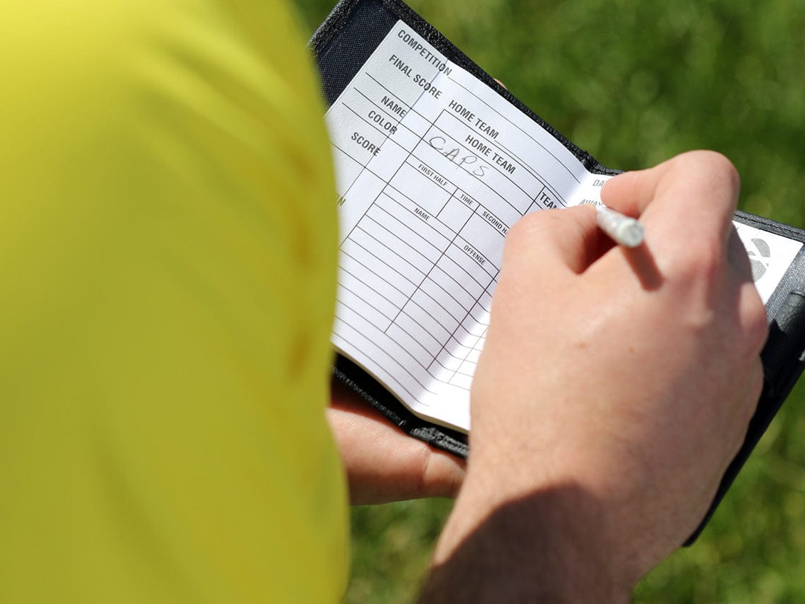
Prompt: In the actual world, the lined score sheet at pixel (x=445, y=216) is how far from the black leather notebook cover at pixel (x=785, y=307) (cm)? Just the number.
Response: 9.7

